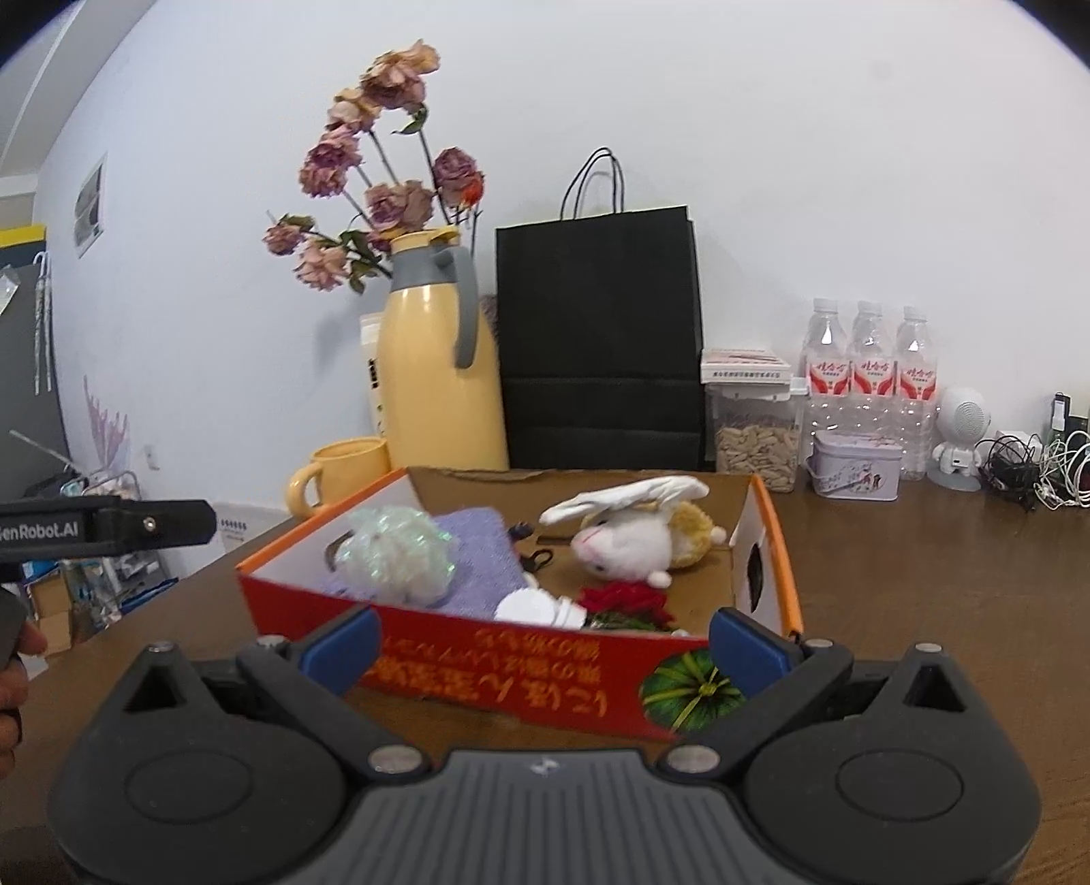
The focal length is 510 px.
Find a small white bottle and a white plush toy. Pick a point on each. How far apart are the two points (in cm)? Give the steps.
Small white bottle: at (541, 608), depth ≈ 28.7 cm
White plush toy: at (629, 538), depth ≈ 30.0 cm
Difference in the image plane ≈ 6.6 cm
Depth difference = 30.0 - 28.7 = 1.3 cm
Distance = sqrt(difference in the image plane^2 + depth difference^2) = sqrt(6.6^2 + 1.3^2) = 6.7 cm
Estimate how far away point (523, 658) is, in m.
0.23
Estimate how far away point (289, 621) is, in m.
0.28
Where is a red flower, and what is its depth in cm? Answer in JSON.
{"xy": [622, 598], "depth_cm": 29.0}
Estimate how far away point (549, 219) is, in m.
0.65
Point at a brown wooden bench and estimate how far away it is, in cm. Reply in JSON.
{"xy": [918, 580], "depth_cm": 32.9}
